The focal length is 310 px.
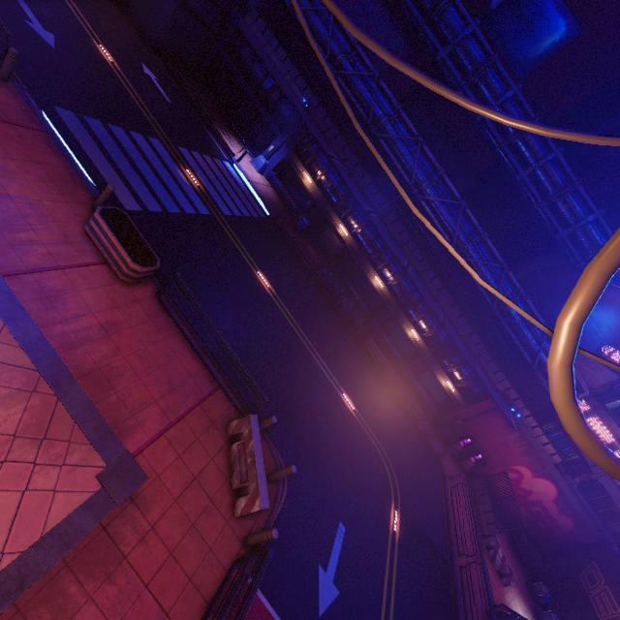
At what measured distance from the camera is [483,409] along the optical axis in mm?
24484

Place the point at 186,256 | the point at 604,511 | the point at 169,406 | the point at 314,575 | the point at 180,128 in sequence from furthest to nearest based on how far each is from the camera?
the point at 604,511, the point at 180,128, the point at 186,256, the point at 314,575, the point at 169,406

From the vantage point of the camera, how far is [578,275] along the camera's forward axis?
27.9m

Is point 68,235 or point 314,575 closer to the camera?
point 68,235

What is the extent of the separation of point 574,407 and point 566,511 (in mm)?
31561

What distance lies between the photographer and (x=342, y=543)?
35.9 ft

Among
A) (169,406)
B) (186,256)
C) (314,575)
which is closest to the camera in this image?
(169,406)

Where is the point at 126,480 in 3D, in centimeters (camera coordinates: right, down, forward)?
(-396, 367, 668)

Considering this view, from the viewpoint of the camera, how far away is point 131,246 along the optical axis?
9.20 metres

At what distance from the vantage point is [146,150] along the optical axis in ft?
47.3

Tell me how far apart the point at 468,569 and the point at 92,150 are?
87.9 ft

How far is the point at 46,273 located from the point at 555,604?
1423 inches

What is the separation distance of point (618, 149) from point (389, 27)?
21808mm

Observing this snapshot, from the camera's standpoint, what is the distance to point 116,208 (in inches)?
376

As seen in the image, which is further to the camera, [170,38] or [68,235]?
[170,38]

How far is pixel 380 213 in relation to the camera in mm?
23391

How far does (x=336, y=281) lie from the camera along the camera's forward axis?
2298 centimetres

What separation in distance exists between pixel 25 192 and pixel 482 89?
26.7 m

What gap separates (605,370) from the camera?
24.7m

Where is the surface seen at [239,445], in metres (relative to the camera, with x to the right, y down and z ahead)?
(-2.04, 3.93, 9.02)

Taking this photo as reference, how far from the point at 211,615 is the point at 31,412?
566 centimetres

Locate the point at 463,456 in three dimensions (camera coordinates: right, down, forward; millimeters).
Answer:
(12716, 12154, 25672)
